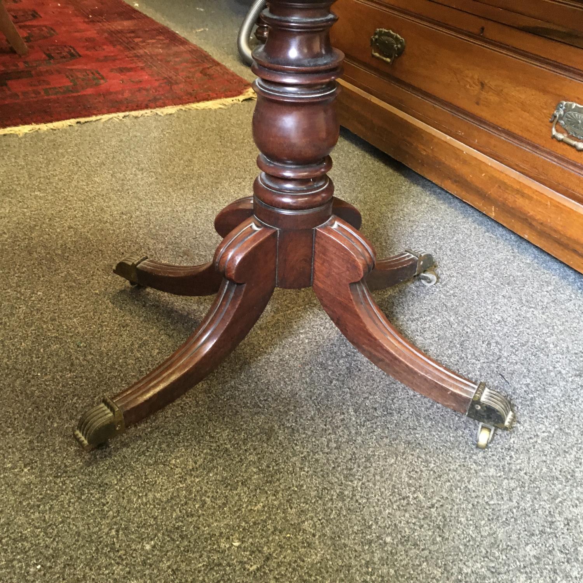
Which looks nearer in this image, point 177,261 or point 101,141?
point 177,261

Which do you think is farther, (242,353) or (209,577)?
(242,353)

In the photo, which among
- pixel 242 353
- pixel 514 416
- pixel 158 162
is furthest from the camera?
pixel 158 162

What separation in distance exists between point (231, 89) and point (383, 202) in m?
0.74

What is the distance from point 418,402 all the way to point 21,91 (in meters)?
1.49

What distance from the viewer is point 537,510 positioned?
0.67 metres

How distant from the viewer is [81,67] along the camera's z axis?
1.89 metres

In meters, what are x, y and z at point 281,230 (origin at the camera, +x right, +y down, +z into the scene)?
(-0.01, -0.08, 0.72)

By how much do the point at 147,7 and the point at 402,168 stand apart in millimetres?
1730

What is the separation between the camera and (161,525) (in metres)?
0.64

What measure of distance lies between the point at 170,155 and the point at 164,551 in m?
1.03

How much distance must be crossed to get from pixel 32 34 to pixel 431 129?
1658mm

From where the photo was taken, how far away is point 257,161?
70 cm

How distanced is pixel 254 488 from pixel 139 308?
390 millimetres

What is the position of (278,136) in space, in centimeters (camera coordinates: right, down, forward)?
(-1, -17, 65)

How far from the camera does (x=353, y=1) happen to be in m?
1.33

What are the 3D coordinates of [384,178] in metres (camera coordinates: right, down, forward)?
(0.22, -0.27, 1.38)

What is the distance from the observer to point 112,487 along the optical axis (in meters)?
0.67

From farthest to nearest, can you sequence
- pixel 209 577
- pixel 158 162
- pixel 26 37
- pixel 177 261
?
pixel 26 37
pixel 158 162
pixel 177 261
pixel 209 577

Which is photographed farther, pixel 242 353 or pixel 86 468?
pixel 242 353

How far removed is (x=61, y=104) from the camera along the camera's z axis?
64.1 inches

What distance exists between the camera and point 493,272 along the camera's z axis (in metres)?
1.09

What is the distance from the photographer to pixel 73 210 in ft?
3.90
